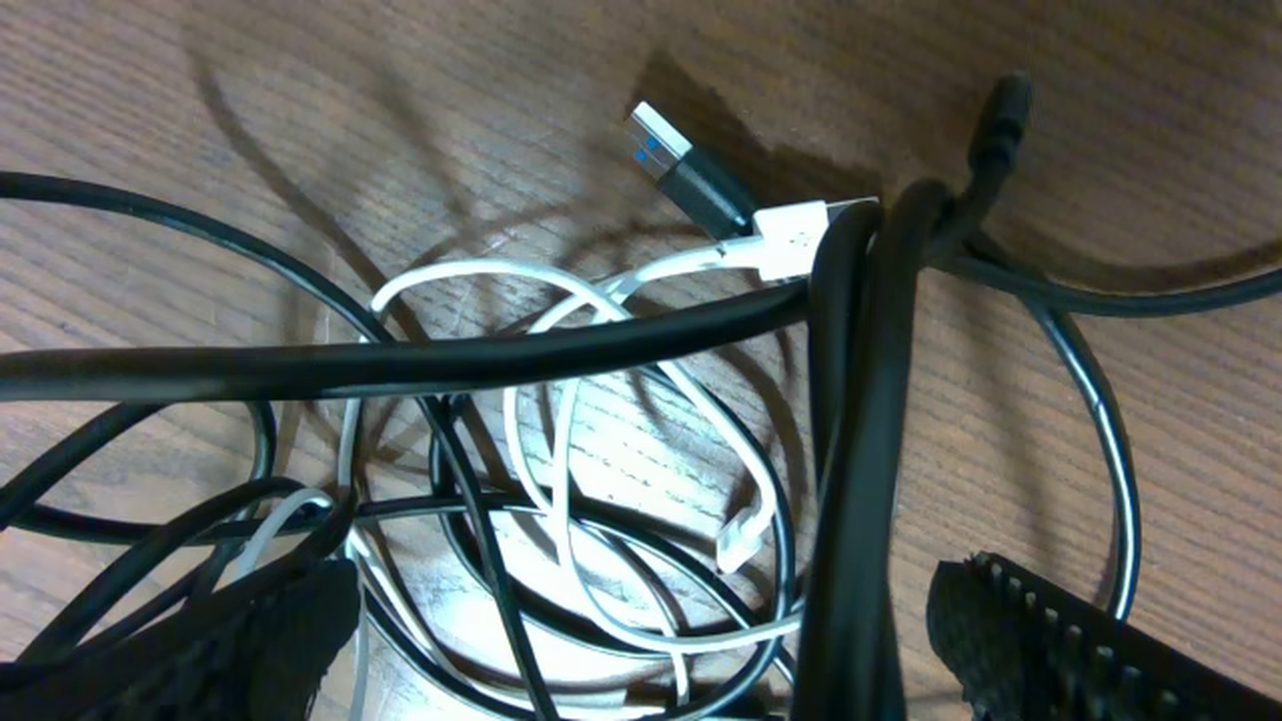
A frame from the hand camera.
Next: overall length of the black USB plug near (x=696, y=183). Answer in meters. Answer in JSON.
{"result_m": 0.034}
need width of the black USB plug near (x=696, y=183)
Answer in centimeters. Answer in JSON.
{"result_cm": 1.1}
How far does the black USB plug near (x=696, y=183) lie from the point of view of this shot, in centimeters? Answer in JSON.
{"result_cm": 12.6}
